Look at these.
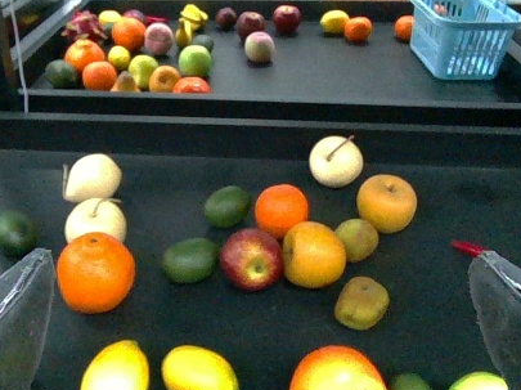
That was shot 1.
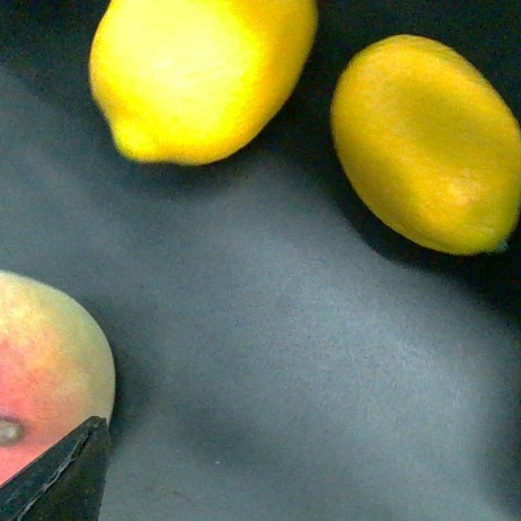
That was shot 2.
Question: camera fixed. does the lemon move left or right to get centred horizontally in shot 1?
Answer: Right.

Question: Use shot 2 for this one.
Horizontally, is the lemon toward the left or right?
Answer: Right.

